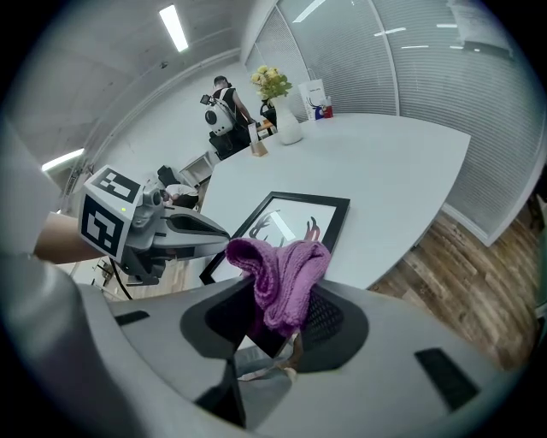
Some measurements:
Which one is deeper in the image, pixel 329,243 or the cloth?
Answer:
pixel 329,243
